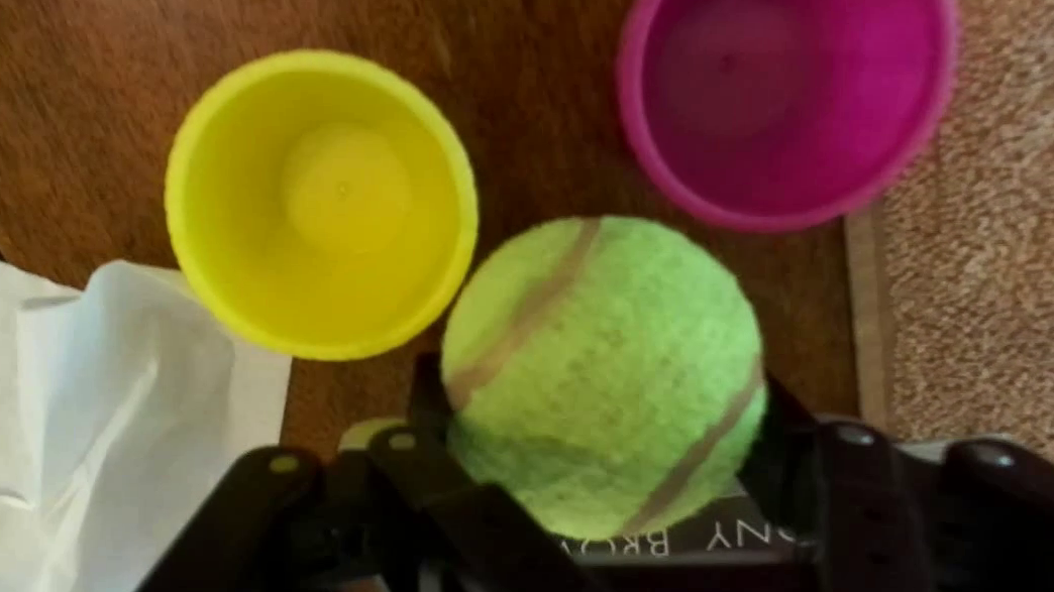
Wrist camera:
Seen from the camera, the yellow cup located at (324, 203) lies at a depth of 17cm.
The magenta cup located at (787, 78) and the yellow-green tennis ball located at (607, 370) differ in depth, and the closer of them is the yellow-green tennis ball.
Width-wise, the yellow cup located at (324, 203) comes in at 6cm.
